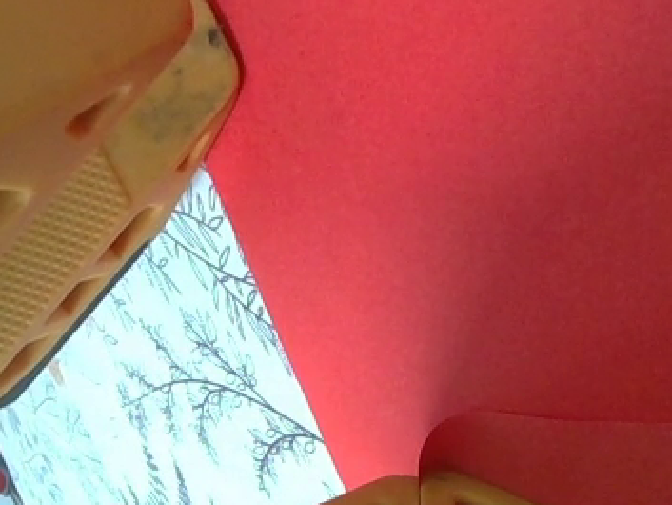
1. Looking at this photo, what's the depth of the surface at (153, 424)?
The camera is 0.195 meters from the surface at (153, 424).
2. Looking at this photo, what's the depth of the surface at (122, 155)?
The camera is 0.094 meters from the surface at (122, 155).
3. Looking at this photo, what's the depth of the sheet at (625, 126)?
The camera is 0.052 meters from the sheet at (625, 126).
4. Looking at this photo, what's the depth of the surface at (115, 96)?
The camera is 0.067 meters from the surface at (115, 96).
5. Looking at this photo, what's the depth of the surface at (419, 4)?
The camera is 0.065 meters from the surface at (419, 4).
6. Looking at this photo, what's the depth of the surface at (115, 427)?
The camera is 0.232 meters from the surface at (115, 427).
